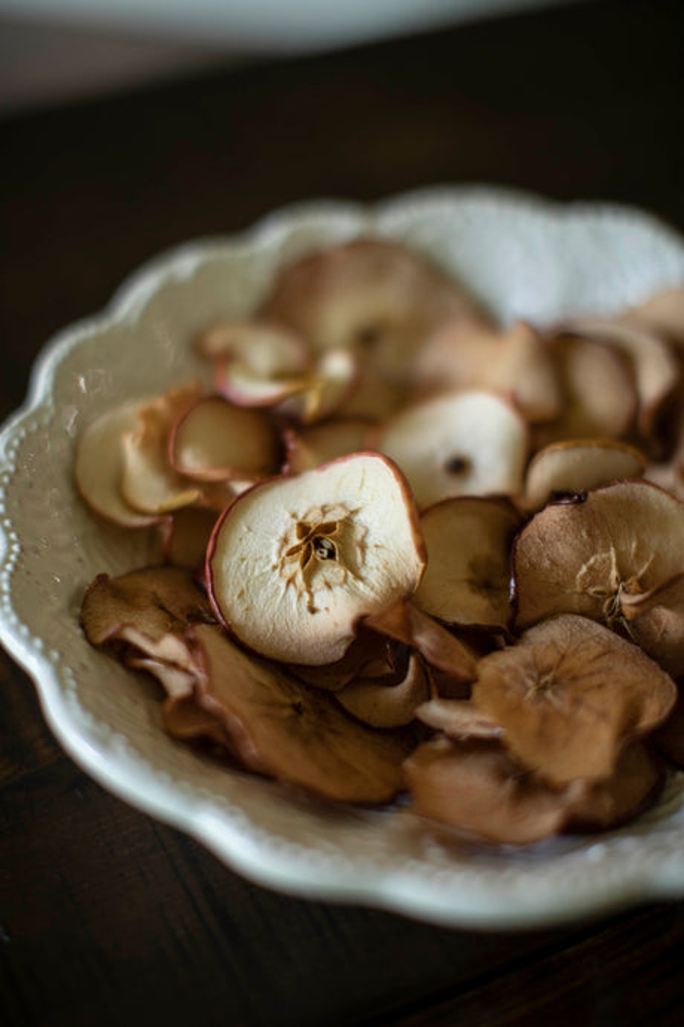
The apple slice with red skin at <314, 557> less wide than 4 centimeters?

no

